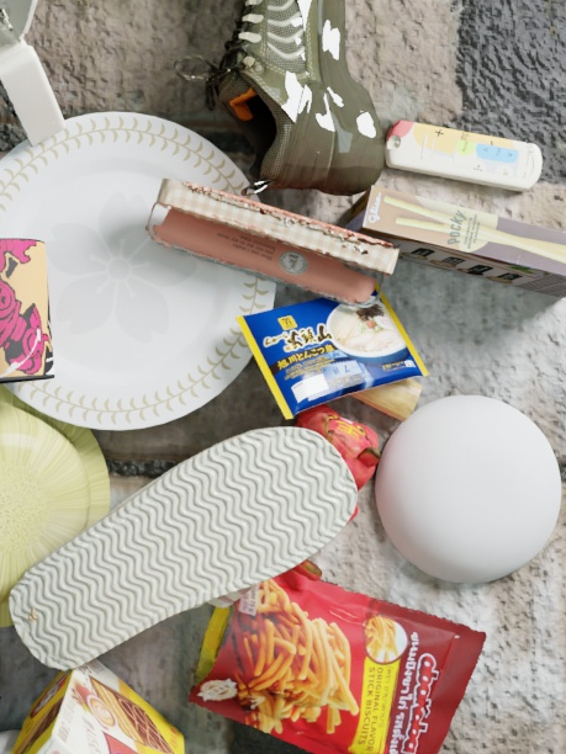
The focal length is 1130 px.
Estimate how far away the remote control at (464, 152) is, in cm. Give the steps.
Edges: (385, 142), (542, 170)
Physical size parallel to the image plane ≈ 12.9 cm
Apparent size = √((542 - 385)² + (170 - 142)²) = 159 px
Depth = focal length × physical size / apparent size = 1130 × 12.9 / 159 = 91.7 cm
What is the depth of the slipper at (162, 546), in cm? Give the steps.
Edges: (13, 627), (344, 463)
Physical size parallel to the image plane ≈ 26.7 cm
Apparent size = √((344 - 13)² + (627 - 463)²) = 369 px
Depth = focal length × physical size / apparent size = 1130 × 26.7 / 369 = 81.8 cm
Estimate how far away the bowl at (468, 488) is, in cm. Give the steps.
Edges: (468, 395), (468, 583)
Physical size parallel to the image plane ≈ 14.7 cm
Apparent size = 583 - 395 = 188 px
Depth = focal length × physical size / apparent size = 1130 × 14.7 / 188 = 88.4 cm
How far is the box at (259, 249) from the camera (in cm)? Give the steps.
Edges: (156, 198), (392, 273)
Physical size parallel to the image plane ≈ 18.3 cm
Apparent size = √((392 - 156)² + (273 - 198)²) = 248 px
Depth = focal length × physical size / apparent size = 1130 × 18.3 / 248 = 83.4 cm
